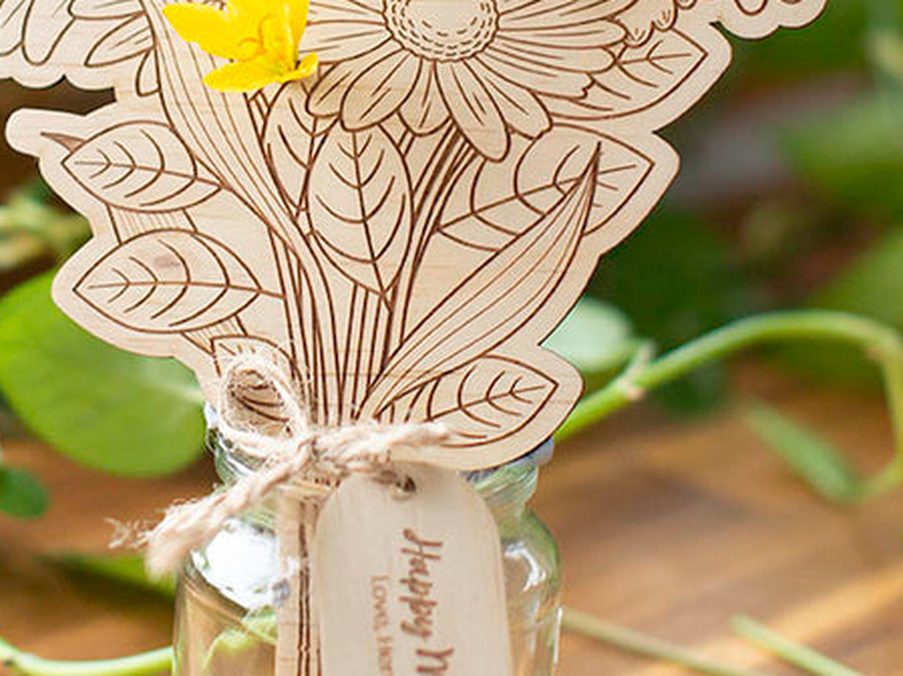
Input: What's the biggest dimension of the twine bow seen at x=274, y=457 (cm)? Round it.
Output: 5 cm
